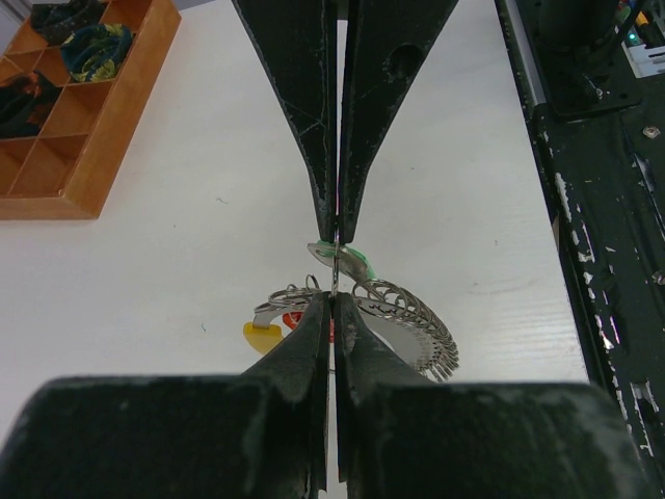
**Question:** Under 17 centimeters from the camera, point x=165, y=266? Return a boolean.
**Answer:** false

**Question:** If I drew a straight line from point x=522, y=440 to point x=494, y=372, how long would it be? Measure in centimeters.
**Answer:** 28.7 centimeters

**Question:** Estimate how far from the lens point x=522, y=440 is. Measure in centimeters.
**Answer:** 3.0 centimeters

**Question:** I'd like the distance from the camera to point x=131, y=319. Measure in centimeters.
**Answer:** 39.4 centimeters

